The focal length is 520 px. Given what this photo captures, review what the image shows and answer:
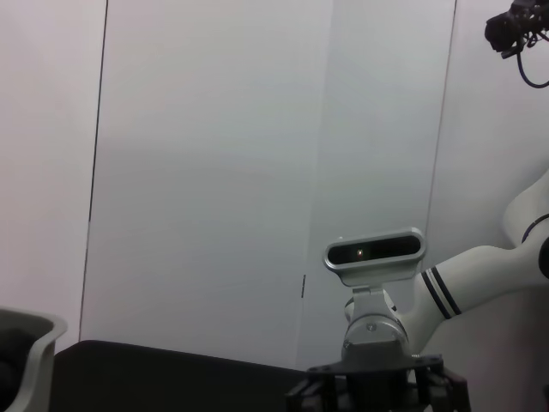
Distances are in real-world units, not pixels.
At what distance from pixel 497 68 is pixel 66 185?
0.743 meters

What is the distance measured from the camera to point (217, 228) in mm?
924

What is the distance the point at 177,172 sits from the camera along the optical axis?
917mm

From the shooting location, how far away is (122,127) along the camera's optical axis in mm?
913

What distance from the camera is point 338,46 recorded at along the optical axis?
2.942 ft

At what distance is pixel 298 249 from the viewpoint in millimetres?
923

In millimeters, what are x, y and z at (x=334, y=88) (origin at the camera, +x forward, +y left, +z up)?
(901, -113, 206)

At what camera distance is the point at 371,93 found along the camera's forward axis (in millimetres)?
900

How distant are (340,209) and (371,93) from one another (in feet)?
0.670

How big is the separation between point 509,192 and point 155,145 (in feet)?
2.013

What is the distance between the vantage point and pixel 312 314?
93.0 cm

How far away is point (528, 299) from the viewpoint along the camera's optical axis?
91.4 cm

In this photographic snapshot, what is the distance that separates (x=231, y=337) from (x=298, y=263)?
182mm

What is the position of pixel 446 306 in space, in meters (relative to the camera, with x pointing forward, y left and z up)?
(0.634, -0.214, -0.119)

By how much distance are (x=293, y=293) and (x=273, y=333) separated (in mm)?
81

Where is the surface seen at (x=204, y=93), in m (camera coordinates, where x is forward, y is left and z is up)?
(0.906, 0.111, 0.200)

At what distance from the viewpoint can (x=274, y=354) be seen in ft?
3.078

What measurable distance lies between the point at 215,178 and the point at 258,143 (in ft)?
0.316
